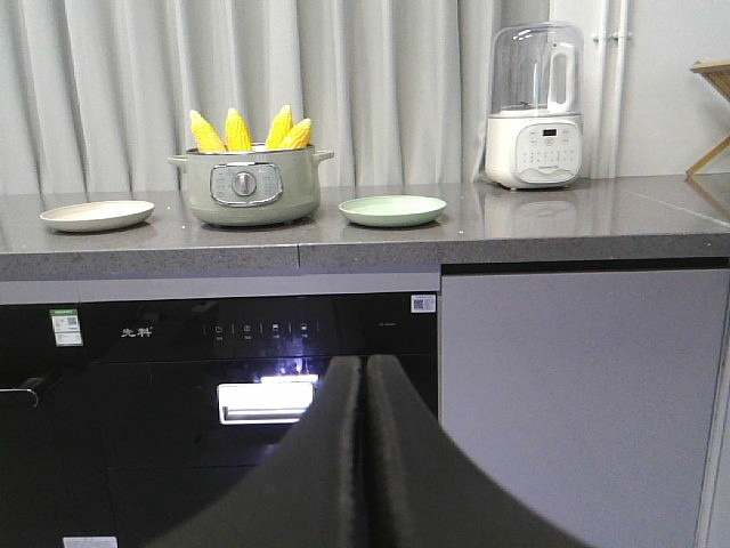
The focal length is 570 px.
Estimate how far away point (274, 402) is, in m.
0.985
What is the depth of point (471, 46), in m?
1.434
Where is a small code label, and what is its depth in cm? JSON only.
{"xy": [422, 303], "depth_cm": 93.5}
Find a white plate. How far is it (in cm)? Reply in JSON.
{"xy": [72, 219], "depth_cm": 100.5}
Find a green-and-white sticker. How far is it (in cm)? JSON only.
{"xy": [64, 319], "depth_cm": 94.5}
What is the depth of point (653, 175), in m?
1.500
